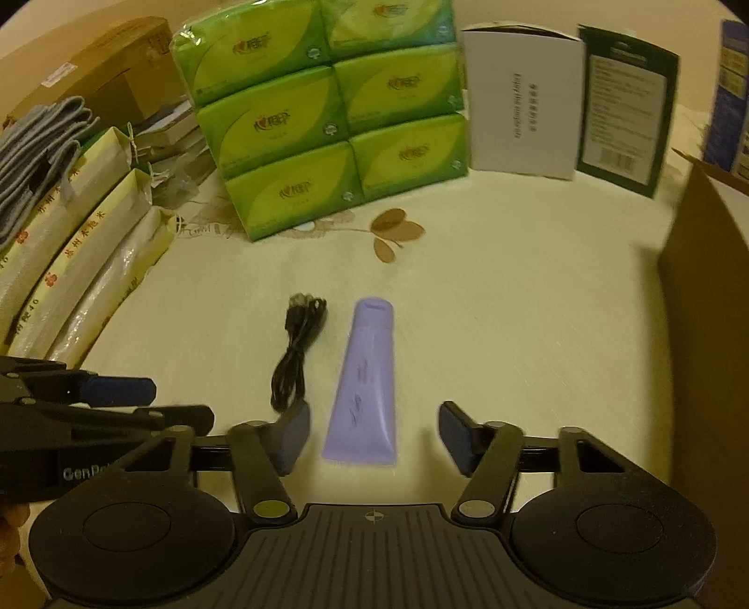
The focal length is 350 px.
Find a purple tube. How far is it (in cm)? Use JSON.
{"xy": [363, 419], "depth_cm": 20.5}
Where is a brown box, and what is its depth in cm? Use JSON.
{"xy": [126, 75], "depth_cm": 33.6}
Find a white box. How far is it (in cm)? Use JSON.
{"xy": [526, 72], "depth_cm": 27.3}
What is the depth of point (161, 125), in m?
0.423
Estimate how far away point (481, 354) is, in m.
0.232
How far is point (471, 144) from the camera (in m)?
0.364
